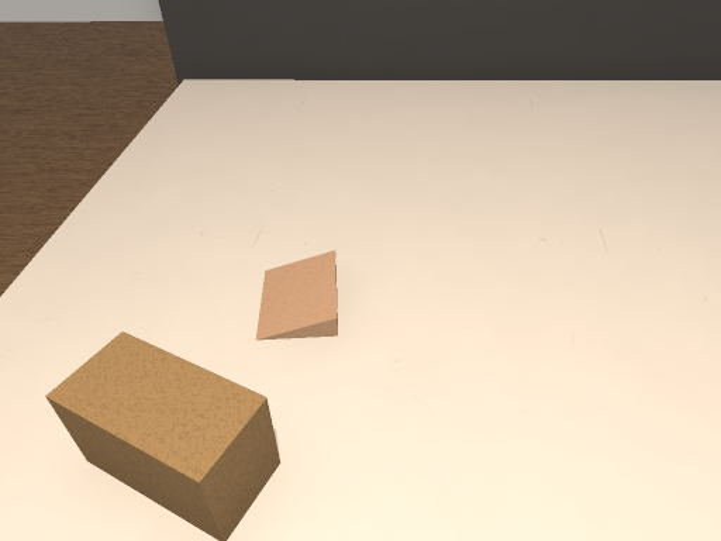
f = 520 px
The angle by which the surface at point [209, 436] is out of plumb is 90°.
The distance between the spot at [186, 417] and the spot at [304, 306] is 7 inches.
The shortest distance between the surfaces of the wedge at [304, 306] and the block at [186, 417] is 3 inches.
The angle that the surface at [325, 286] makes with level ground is 17°.
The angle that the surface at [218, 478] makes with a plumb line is 0°.
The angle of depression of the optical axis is 40°.
